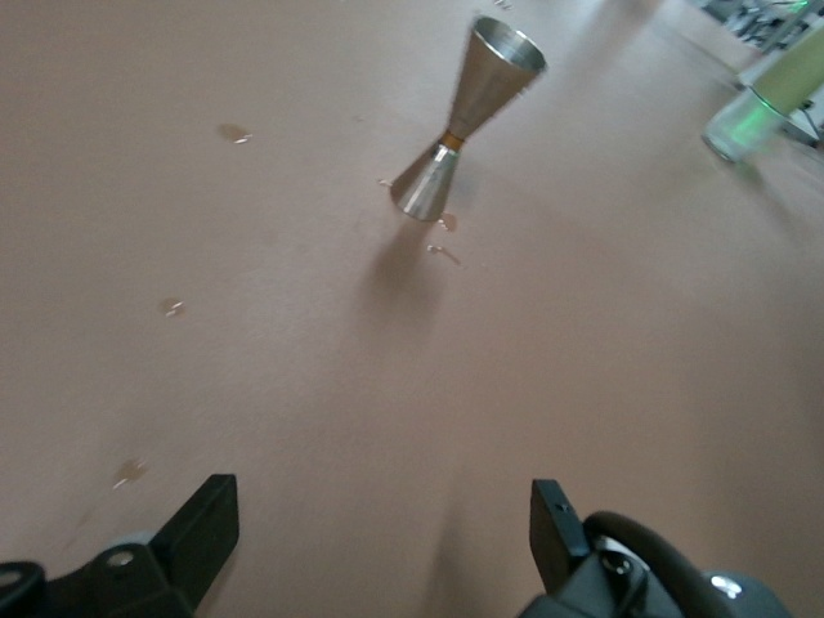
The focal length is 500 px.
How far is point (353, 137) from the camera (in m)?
0.357
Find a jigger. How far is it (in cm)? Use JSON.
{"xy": [502, 61], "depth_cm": 24.9}
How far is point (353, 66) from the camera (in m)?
0.415
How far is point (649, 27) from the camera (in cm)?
106.8
